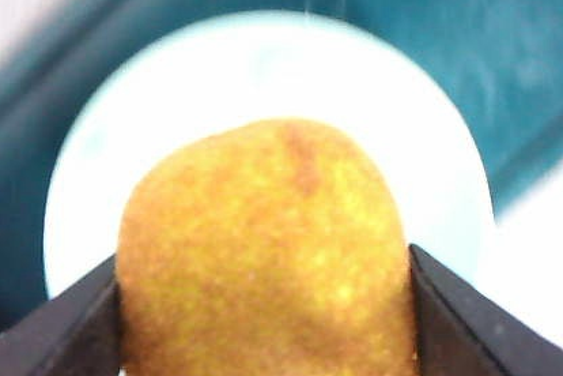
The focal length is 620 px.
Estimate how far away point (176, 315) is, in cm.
10.2
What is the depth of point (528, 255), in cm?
22.8
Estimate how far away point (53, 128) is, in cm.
22.6
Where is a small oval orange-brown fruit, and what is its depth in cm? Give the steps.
Location: (267, 312)
Opposite edges: (121, 298), (408, 274)
Apparent span = sqrt((408 - 121)^2 + (298 - 274)^2) = 288 px
Actual span ≈ 5.0 cm
Depth = focal length * actual span / apparent span = 620 * 5.0 / 288 = 10.8 cm
